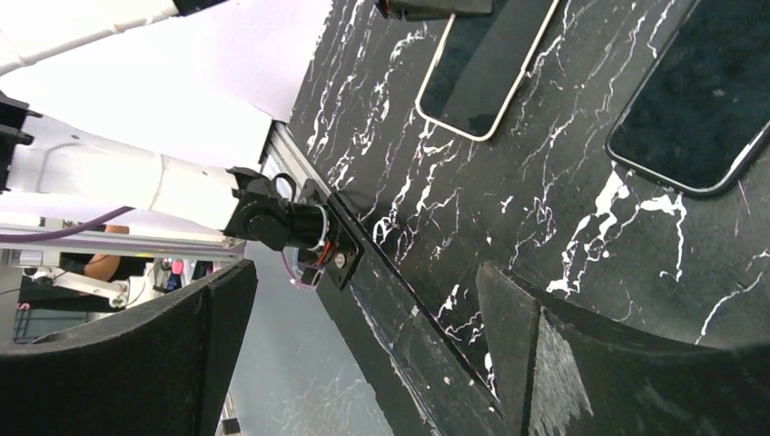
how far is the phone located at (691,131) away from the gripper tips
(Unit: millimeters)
About 214 millimeters
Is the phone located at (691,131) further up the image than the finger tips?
Yes
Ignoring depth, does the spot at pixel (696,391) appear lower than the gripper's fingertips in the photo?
Yes
